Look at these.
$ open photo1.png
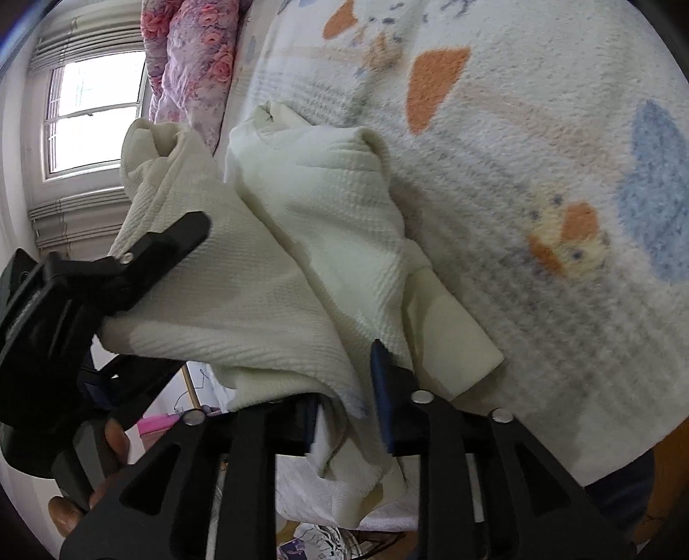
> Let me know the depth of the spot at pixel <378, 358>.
103 mm
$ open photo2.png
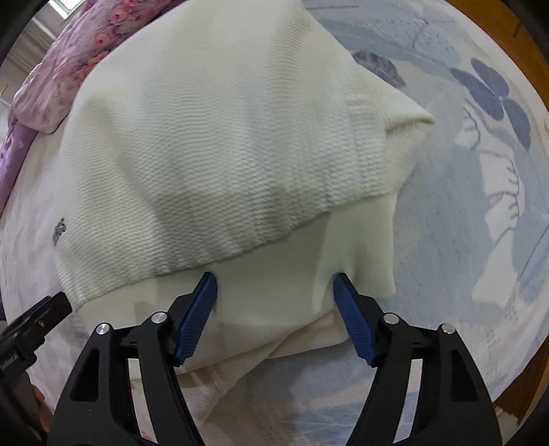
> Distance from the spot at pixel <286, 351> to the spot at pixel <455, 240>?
142 mm
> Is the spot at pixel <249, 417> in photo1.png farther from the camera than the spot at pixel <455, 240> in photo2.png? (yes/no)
no
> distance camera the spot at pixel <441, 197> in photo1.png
137 mm
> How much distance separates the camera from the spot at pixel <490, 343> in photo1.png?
121 mm
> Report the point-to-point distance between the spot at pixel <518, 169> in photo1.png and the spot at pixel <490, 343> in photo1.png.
89 mm
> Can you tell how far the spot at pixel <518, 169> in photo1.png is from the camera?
100 mm
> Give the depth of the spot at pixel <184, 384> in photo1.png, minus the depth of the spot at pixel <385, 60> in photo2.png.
1628 mm
